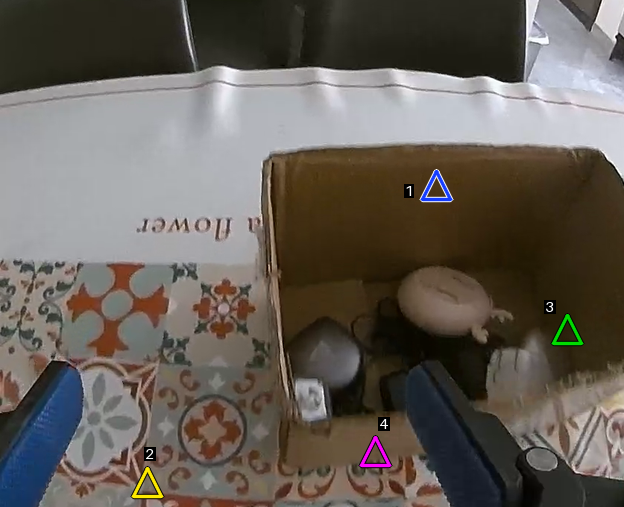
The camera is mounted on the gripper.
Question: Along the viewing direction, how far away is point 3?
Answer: Roughly 326mm from the viewpoint.

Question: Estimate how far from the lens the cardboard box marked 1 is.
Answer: Estimated at 280mm.

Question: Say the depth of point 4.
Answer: 248mm from the camera.

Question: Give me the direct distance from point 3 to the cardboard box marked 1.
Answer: Estimated: 172mm.

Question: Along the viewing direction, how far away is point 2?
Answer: 283mm.

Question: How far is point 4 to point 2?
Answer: Just about 164mm.

